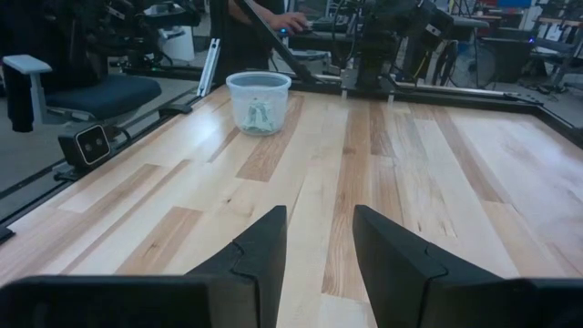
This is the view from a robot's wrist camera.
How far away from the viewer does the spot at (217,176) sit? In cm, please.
38.3
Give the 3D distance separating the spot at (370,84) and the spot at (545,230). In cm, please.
45.3
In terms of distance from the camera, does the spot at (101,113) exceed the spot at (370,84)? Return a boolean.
True
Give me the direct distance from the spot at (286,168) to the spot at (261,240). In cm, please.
33.2
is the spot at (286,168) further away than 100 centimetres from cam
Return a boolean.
False
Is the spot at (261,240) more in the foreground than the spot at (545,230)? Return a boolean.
True
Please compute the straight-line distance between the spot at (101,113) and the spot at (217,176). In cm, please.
123.1
